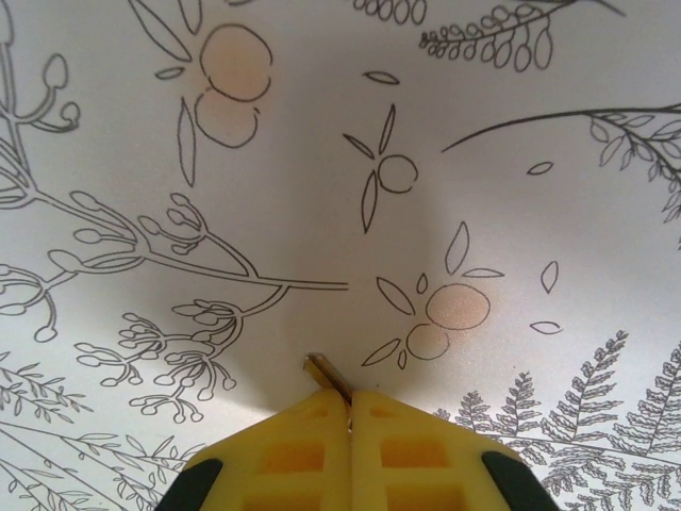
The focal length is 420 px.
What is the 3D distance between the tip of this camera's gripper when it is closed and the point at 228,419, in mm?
29

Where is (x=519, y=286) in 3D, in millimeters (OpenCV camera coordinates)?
(34, 6, 79)

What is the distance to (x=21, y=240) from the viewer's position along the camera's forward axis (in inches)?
2.86

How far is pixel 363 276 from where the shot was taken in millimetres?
78

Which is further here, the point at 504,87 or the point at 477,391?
the point at 477,391

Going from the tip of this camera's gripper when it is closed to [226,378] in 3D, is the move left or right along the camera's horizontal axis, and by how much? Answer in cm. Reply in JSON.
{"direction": "left", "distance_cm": 2.7}

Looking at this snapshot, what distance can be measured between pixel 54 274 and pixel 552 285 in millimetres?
94

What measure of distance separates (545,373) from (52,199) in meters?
0.102

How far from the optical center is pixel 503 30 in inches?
2.30

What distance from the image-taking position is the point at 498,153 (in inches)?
2.64

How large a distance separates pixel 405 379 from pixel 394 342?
0.036ft

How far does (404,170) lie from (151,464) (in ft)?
0.312

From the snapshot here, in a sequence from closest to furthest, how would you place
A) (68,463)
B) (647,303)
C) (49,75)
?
(49,75) → (647,303) → (68,463)

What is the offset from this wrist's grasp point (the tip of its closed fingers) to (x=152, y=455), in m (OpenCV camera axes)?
(-0.049, 0.015, 0.008)

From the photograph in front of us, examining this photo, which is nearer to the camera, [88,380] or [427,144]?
[427,144]

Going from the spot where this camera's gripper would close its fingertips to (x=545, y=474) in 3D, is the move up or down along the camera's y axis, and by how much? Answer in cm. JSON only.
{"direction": "down", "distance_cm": 2.3}

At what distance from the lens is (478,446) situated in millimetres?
66

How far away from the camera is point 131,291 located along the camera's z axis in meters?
0.078

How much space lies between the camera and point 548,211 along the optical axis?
7.2 centimetres

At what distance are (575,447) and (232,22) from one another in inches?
4.65

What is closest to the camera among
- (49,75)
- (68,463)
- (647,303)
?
(49,75)

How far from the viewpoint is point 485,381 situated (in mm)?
91

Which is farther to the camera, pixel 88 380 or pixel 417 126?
pixel 88 380

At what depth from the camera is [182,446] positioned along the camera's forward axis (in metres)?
0.100

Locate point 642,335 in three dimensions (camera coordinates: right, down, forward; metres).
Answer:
(0.062, 0.017, 0.086)

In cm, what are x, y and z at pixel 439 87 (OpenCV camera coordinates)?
(1.4, -2.5, 6.2)

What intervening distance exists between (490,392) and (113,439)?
8.9 centimetres
